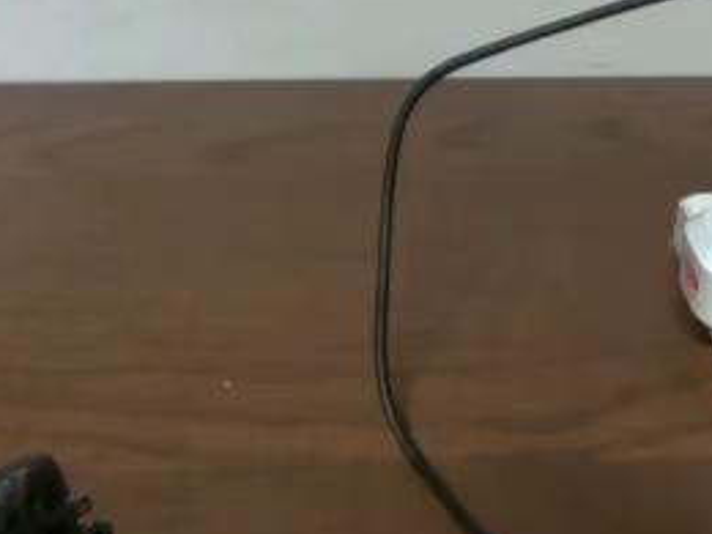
depth to the spot at (480, 532) (centimeters) ... 28.7
the spot at (267, 116) to the spot at (212, 516) dist (centimeters) ... 31.2
depth reading for the spot at (267, 116) (centimeters) ... 56.6
estimated 3D distance, the spot at (15, 160) to the spot at (675, 480) (centimeters) ... 41.2
the spot at (206, 507) distance from lens (centimeters) ... 31.2
range to the spot at (15, 160) (centimeters) ... 54.3
the spot at (694, 75) depth from viewpoint (centimeters) ... 56.8
